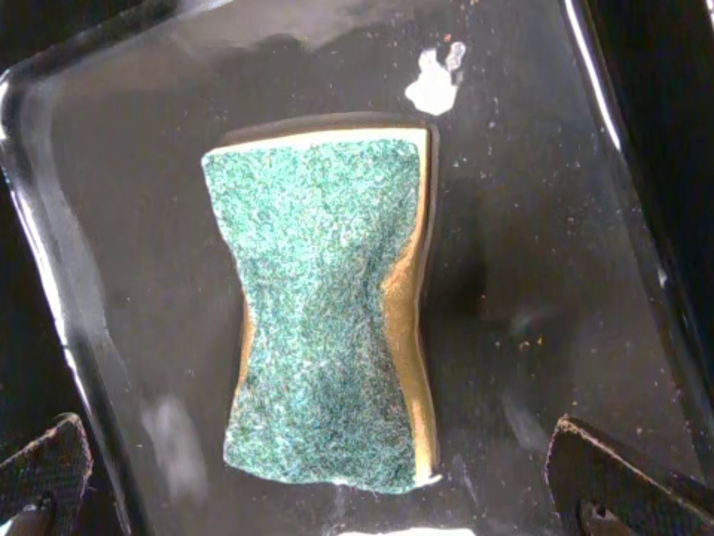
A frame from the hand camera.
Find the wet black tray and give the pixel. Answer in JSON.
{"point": [558, 224]}
